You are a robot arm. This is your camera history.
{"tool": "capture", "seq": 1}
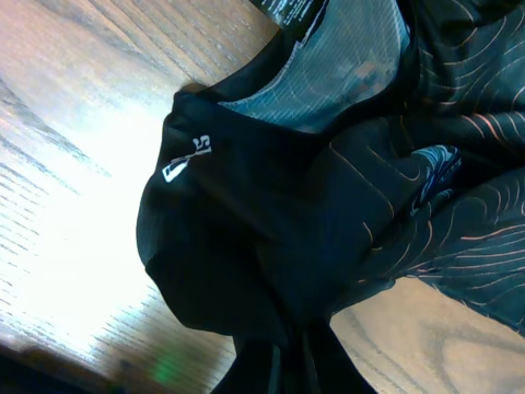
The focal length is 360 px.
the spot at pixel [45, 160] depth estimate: 8.1 in
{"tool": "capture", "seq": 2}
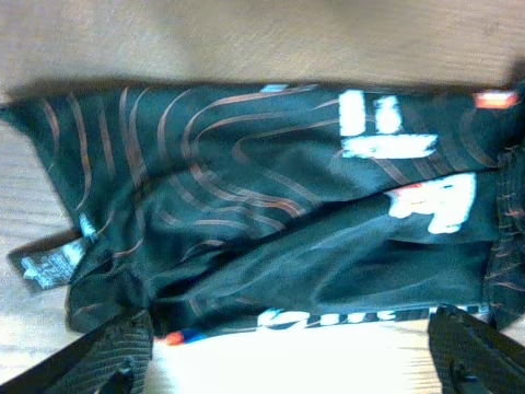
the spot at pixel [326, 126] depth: 7.8 in
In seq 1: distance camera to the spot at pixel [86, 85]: 7.7 in
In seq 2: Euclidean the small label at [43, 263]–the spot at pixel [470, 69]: 11.0 in
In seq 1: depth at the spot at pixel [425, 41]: 7.6 in
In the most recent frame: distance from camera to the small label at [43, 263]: 8.6 in
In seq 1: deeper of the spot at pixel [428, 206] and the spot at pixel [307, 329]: the spot at pixel [428, 206]
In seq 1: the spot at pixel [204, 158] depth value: 7.7 in
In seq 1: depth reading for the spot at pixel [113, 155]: 8.2 in
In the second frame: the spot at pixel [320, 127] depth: 7.8 in
